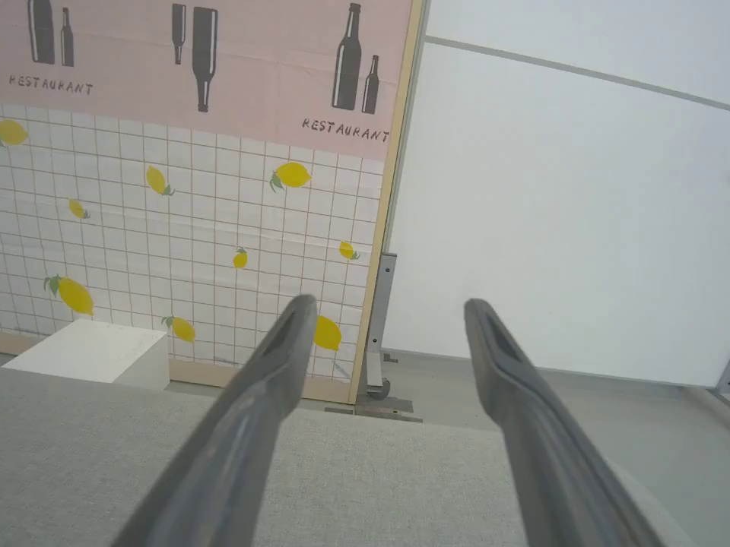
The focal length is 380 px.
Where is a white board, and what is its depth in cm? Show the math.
Location: (605, 198)
Endpoints: (575, 371), (631, 87)
Apparent size = √((631 - 575)² + (371 - 87)²) = 289 px
True size ≈ 77.0 cm
Distance = focal length · true size / apparent size = 380 · 77.0 / 289 = 101.2 cm
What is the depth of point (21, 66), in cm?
70.3
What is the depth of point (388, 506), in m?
0.313
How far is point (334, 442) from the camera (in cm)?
37.7
